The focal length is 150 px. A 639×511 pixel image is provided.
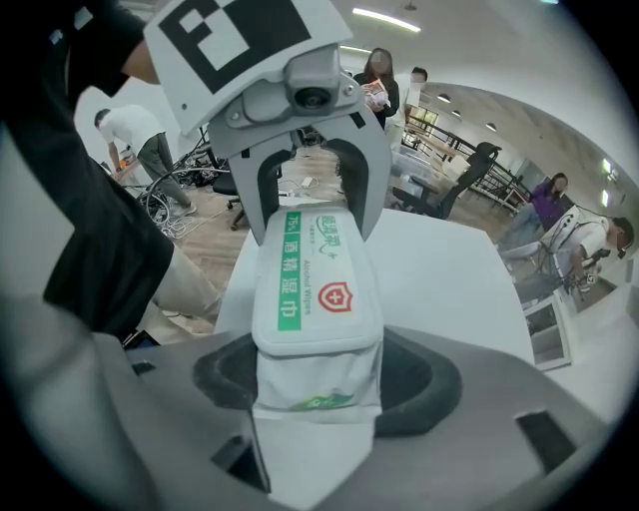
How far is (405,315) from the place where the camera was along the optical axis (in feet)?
1.044

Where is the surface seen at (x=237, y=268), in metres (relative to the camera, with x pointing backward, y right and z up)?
(-0.369, -0.222, -0.048)

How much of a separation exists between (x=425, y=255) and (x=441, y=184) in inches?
43.45

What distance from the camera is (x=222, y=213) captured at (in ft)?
4.537

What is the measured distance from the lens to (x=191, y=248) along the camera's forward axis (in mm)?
1153

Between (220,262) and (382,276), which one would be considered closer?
(382,276)

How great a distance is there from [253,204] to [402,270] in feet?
1.319

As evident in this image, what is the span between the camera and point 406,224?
1.604ft

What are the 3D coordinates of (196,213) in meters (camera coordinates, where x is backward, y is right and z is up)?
(-1.383, -1.402, 0.427)

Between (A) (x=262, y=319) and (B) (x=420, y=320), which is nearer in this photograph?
(A) (x=262, y=319)

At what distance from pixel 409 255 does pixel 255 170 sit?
45.4cm

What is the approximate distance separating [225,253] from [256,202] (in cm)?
126.8

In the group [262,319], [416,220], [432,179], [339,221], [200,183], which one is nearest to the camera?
[262,319]

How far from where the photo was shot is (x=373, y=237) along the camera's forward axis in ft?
1.467

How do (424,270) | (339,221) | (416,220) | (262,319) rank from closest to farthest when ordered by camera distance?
(262,319) → (339,221) → (424,270) → (416,220)

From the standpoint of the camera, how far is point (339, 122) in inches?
3.56

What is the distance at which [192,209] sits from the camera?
4.549 feet

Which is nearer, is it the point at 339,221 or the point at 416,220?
the point at 339,221

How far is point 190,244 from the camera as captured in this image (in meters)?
1.176

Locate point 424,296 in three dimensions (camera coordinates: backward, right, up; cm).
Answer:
(-34.8, 28.1, -12.4)

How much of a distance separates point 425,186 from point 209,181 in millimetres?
2406

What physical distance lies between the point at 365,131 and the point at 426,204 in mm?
1456

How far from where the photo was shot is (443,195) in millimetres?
1054
